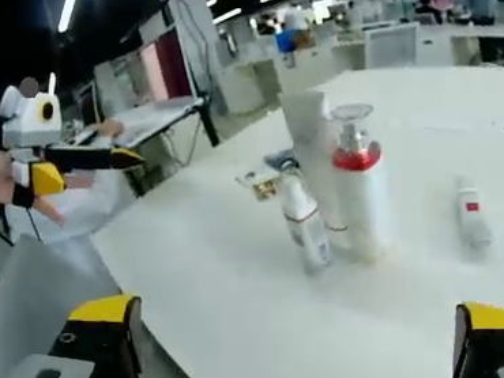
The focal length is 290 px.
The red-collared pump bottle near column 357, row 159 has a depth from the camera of 245mm.
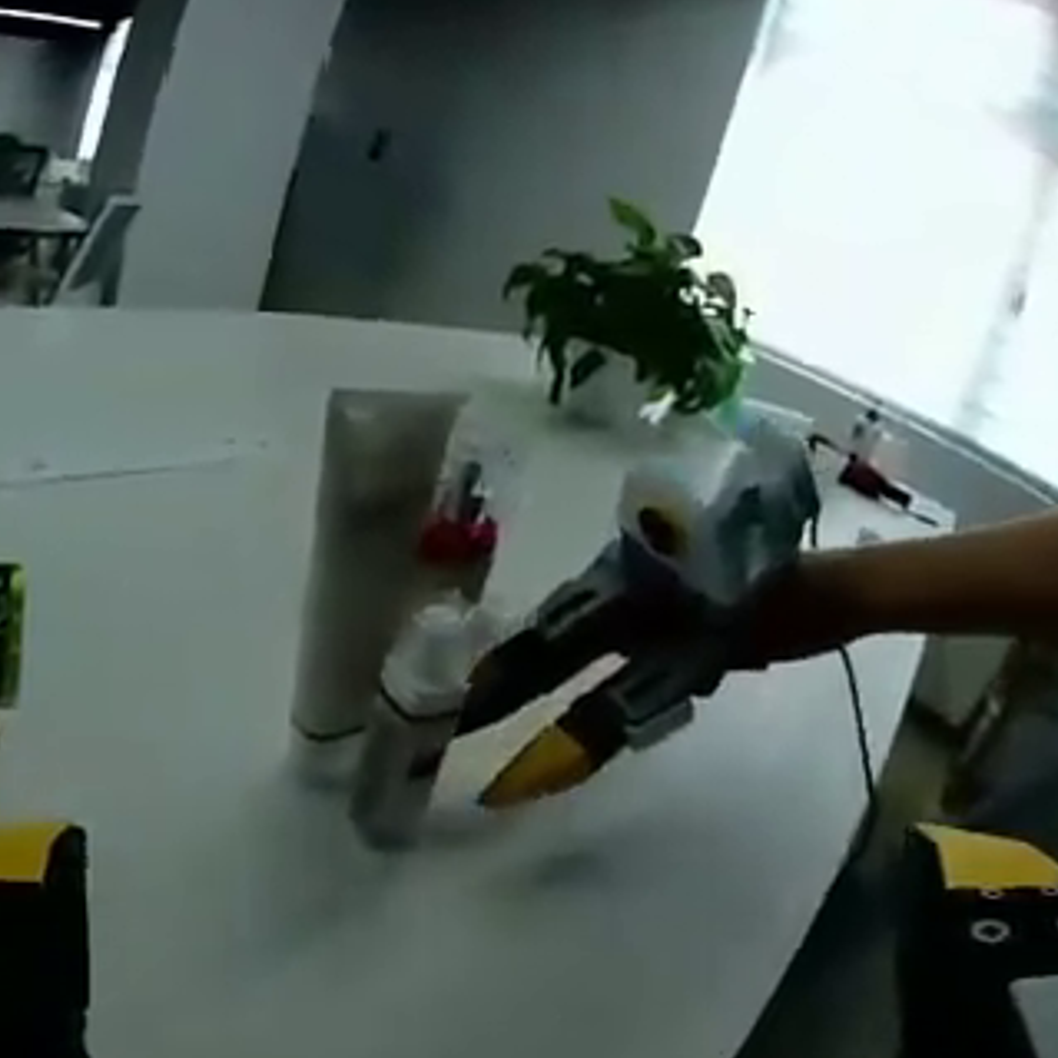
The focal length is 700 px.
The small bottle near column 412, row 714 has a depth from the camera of 255mm.
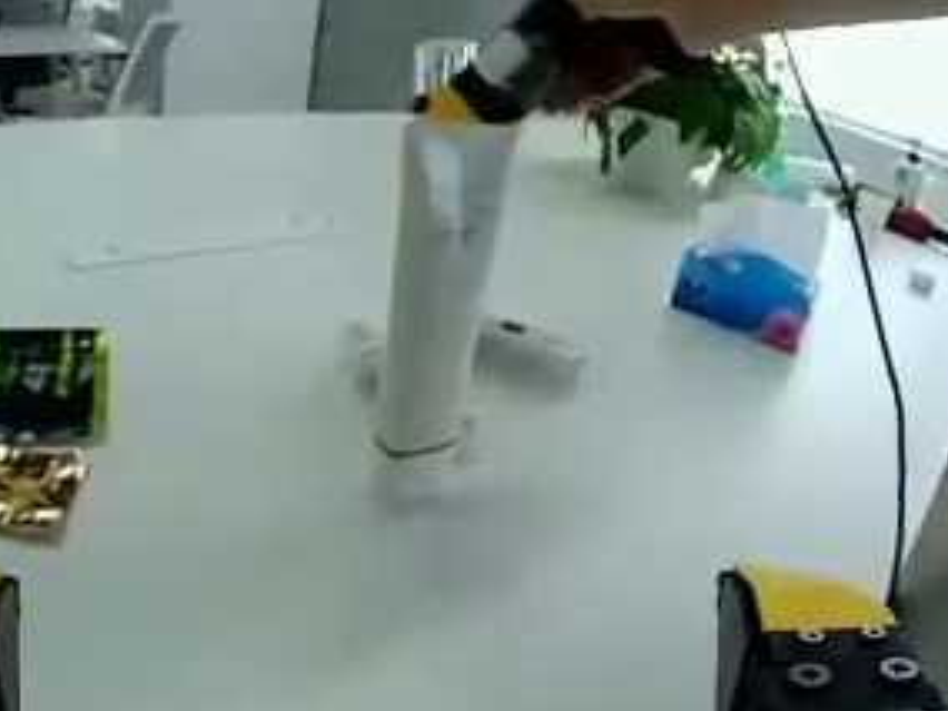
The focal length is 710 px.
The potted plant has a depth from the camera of 945mm.
